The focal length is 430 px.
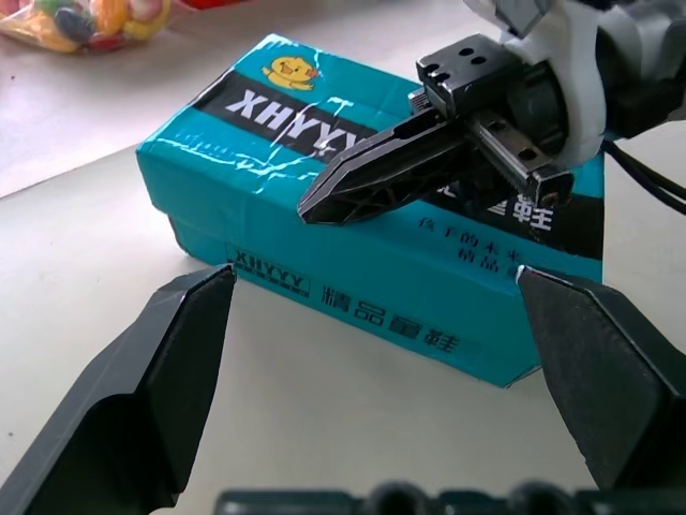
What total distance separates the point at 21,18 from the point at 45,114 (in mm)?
101

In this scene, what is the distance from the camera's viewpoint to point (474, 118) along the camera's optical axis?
0.16 metres

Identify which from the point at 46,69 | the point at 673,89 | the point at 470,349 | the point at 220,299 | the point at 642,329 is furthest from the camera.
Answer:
the point at 46,69

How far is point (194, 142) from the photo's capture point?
206 millimetres

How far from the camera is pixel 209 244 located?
0.794 feet

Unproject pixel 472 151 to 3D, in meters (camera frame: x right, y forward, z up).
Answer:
(0.053, 0.168, 0.044)

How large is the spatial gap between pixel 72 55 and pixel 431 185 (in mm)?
396

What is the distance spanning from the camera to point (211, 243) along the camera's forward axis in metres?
0.24

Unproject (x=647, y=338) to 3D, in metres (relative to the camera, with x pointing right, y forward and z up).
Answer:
(0.049, 0.067, -0.012)

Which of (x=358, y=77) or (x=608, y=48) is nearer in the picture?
(x=608, y=48)

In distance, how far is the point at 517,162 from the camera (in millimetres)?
141

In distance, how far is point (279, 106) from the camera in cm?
23.0

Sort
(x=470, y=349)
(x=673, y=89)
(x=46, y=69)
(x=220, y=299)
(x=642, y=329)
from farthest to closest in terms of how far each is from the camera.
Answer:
(x=46, y=69)
(x=470, y=349)
(x=673, y=89)
(x=220, y=299)
(x=642, y=329)

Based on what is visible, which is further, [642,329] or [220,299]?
[220,299]

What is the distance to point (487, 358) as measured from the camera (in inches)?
8.58

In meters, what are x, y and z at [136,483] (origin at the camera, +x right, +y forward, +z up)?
(-0.031, 0.064, -0.034)

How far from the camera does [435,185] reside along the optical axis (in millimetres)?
174

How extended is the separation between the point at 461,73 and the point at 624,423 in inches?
5.38

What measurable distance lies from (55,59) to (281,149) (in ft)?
1.04

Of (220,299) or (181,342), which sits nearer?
(181,342)

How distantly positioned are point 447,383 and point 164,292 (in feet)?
0.63

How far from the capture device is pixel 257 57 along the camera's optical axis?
254 mm

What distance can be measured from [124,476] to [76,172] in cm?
31.0
